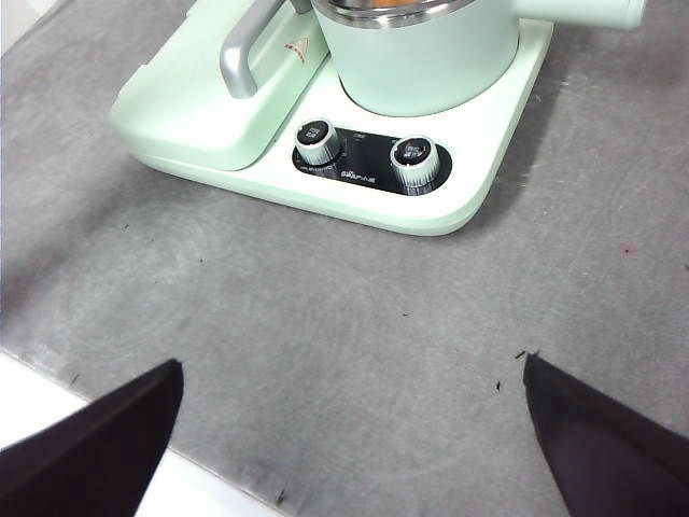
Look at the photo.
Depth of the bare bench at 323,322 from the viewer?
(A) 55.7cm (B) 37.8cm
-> (B) 37.8cm
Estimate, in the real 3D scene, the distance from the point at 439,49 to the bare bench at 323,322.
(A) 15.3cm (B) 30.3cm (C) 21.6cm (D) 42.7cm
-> (C) 21.6cm
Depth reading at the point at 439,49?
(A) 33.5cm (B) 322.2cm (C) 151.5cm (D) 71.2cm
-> (A) 33.5cm
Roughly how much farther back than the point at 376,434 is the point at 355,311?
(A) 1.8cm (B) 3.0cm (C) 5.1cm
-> (C) 5.1cm
